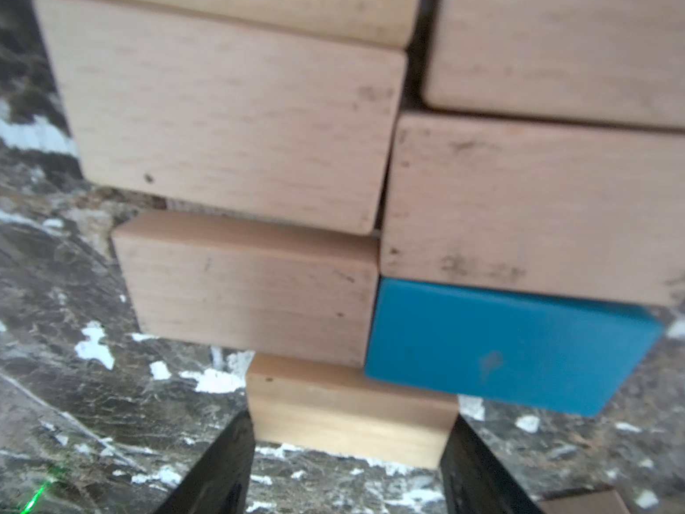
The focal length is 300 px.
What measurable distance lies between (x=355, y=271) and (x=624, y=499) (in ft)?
0.486

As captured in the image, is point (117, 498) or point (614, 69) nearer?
point (614, 69)

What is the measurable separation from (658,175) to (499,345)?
0.131 ft

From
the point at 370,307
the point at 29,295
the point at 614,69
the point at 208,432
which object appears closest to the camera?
the point at 614,69

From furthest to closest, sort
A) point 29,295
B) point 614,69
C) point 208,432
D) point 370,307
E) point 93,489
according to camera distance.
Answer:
point 93,489, point 208,432, point 29,295, point 370,307, point 614,69

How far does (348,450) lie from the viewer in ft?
0.297

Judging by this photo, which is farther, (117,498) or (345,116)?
(117,498)

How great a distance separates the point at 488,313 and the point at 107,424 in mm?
165

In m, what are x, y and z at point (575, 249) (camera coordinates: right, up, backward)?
(0.044, 0.001, -0.055)

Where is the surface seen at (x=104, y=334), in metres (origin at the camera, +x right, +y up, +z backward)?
(-0.084, -0.025, -0.105)

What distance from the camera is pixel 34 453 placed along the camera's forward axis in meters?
0.155

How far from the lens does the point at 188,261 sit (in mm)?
68

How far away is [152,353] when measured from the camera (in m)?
0.107

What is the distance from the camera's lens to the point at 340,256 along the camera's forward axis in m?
0.064

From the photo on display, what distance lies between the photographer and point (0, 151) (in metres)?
0.078

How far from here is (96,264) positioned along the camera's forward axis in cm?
9.1

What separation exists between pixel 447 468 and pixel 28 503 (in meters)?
0.266

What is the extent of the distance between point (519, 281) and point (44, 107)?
0.113 meters

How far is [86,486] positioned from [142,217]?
0.187m

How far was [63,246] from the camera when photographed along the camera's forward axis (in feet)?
0.293

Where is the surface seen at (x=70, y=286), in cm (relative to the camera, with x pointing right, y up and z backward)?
(-8.8, -0.9, -9.7)

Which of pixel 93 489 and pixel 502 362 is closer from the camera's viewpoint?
pixel 502 362

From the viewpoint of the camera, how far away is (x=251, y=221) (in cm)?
7.2
